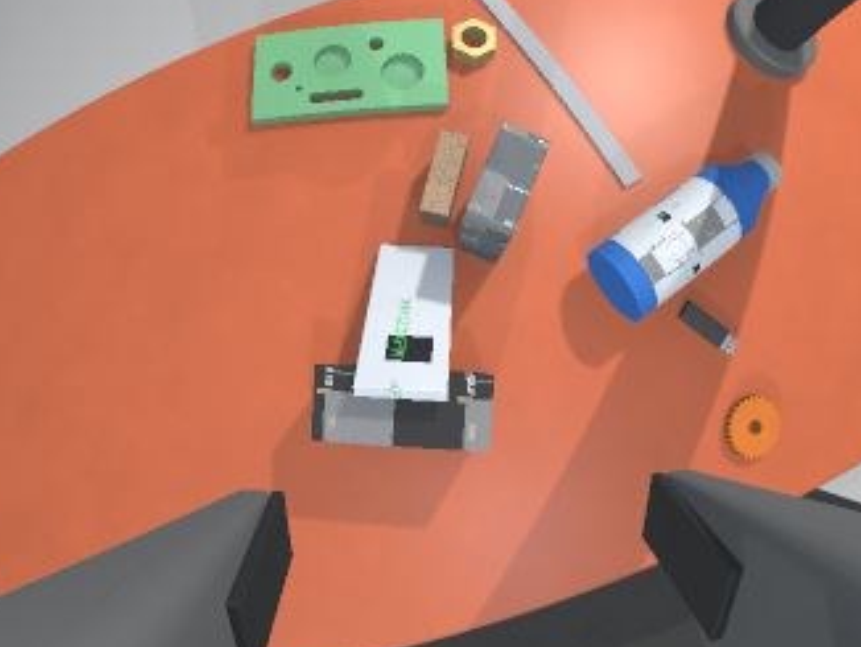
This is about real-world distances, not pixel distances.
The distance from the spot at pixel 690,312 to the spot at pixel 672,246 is 7.1 cm.
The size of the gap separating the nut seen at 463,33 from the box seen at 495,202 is 8.9 cm.
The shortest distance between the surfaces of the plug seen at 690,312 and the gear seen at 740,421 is 3.5 cm.
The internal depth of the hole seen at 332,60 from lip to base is 0.8 cm.
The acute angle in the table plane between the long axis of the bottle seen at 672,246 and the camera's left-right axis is 35 deg.
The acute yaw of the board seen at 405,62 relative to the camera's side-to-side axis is 3 deg.
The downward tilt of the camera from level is 86 deg.
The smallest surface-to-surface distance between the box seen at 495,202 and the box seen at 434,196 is 1.2 cm.
